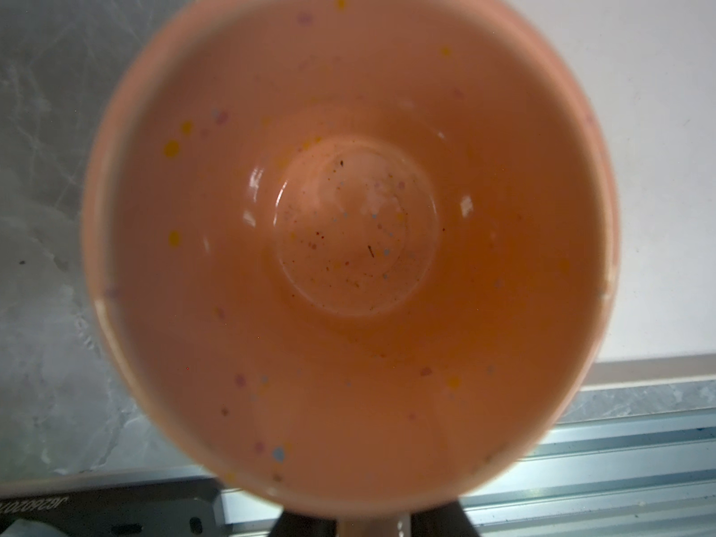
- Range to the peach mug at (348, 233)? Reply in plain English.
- In camera coordinates, the peach mug at (348, 233) has a depth of 12.3 cm.
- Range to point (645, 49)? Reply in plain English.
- In camera coordinates, point (645, 49) has a depth of 13.0 cm.
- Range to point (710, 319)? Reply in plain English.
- In camera coordinates, point (710, 319) has a depth of 15.7 cm.
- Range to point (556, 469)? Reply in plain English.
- In camera coordinates, point (556, 469) has a depth of 18.1 cm.
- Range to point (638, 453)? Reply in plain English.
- In camera coordinates, point (638, 453) has a depth of 18.1 cm.
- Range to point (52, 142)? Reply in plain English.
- In camera coordinates, point (52, 142) has a depth of 13.6 cm.
